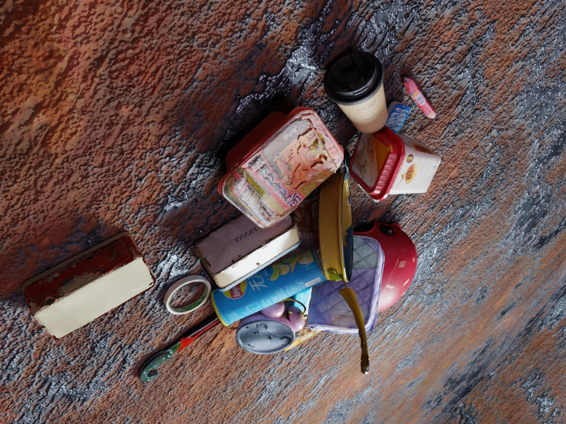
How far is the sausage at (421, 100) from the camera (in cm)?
100.1
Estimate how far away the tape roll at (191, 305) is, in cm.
98.0
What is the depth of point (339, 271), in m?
0.893
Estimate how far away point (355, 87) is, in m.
0.814
